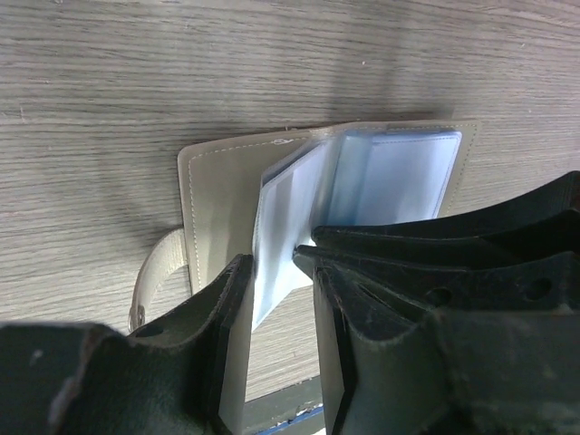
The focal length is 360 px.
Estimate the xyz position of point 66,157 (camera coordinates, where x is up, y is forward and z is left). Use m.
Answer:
(0.022, 0.122, 0.078)

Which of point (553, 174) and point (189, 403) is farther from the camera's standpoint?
point (553, 174)

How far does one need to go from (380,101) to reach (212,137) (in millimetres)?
83

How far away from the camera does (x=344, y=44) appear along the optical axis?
146 mm

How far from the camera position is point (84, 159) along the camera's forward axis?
0.411 ft

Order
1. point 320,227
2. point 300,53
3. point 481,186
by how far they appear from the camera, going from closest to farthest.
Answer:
point 300,53
point 320,227
point 481,186

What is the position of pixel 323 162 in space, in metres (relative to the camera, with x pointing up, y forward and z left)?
(0.027, 0.169, -0.015)

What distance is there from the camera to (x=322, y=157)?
0.17 metres

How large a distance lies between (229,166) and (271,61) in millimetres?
46

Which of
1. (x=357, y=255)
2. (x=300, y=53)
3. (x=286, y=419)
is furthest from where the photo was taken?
(x=286, y=419)

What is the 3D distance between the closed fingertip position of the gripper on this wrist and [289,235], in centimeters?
1.9

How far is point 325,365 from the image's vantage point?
0.10m

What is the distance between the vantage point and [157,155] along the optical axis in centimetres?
13.6

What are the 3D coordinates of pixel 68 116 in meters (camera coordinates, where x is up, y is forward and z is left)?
(0.034, 0.116, 0.073)

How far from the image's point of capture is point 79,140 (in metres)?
0.12

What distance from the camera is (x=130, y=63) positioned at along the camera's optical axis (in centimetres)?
11.5

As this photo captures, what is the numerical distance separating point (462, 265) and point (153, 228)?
0.428ft

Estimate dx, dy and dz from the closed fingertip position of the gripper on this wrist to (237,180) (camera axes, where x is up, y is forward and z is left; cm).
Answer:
(3.5, 0.9, 2.0)

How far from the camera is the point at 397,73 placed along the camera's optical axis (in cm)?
16.6

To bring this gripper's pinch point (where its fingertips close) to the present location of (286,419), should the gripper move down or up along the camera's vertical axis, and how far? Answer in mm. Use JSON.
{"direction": "down", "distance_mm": 166}

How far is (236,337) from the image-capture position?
90mm

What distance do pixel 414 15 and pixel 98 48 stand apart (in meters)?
0.13

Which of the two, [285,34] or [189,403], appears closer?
[189,403]

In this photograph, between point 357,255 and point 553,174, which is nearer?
point 357,255

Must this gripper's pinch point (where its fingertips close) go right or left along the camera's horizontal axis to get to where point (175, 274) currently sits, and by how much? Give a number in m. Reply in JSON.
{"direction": "left", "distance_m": 0.053}

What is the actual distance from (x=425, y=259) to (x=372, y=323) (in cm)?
8.8

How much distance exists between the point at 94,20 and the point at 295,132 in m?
0.08
